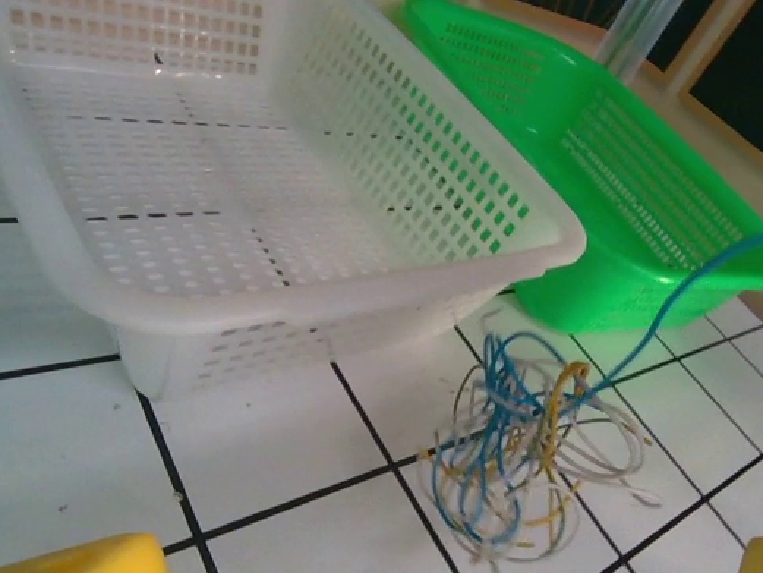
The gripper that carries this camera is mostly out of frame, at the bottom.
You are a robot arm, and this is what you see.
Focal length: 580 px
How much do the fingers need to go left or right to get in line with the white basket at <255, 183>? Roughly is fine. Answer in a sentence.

The left-right offset of the white basket at <255, 183> with respect to the end effector is 13 centimeters left.

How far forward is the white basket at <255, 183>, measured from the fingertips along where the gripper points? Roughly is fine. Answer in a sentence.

The forward distance from the fingertips along the gripper's pointing direction to the white basket at <255, 183> is 34 centimeters.

